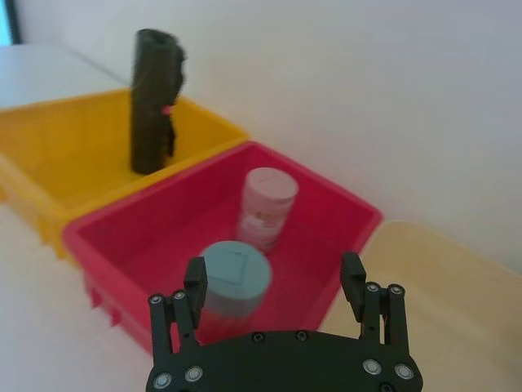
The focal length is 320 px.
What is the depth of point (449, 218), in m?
0.37
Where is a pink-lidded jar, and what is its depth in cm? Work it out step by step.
Pixel: (267, 209)
Edges: (242, 197), (287, 218)
Apparent size = sqrt((287 - 242)^2 + (218 - 197)^2) = 50 px
Real size: about 4.8 cm
Depth = focal length * real size / apparent size = 320 * 4.8 / 50 = 30.7 cm
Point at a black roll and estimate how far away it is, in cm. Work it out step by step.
Pixel: (156, 103)
Edges: (130, 100), (174, 105)
Apparent size = sqrt((174 - 130)^2 + (105 - 100)^2) = 44 px
Real size: about 4.5 cm
Depth = focal length * real size / apparent size = 320 * 4.5 / 44 = 32.7 cm
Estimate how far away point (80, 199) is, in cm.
33.9
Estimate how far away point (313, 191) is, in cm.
35.4
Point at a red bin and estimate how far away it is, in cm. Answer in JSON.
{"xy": [329, 216], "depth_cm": 35.4}
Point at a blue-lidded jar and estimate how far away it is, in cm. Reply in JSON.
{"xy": [235, 282], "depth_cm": 20.2}
